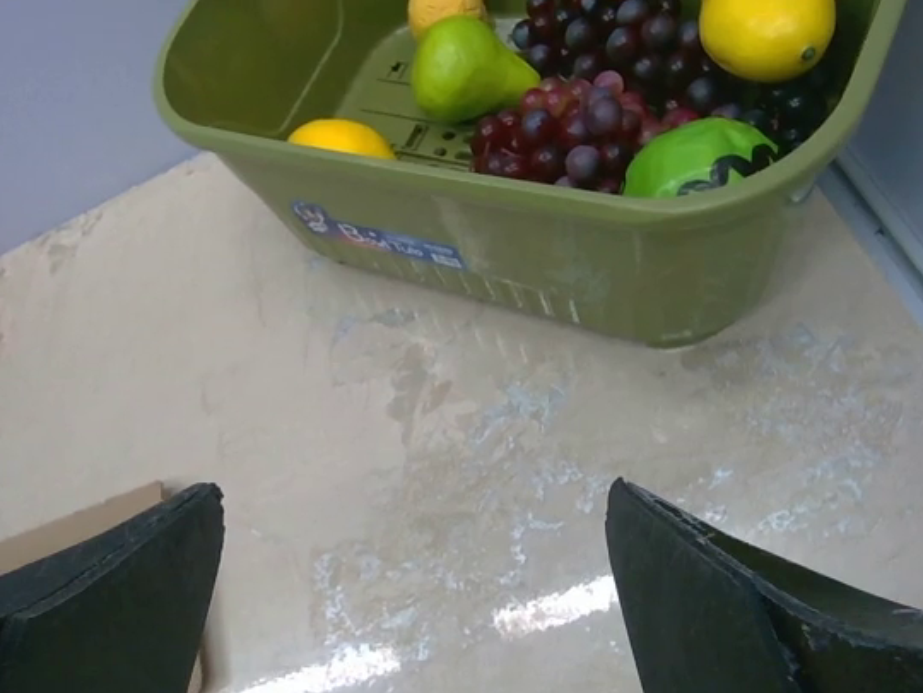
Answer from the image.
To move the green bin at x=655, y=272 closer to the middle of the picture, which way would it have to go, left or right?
left

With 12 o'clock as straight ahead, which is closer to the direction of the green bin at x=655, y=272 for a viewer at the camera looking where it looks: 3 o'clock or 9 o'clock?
3 o'clock

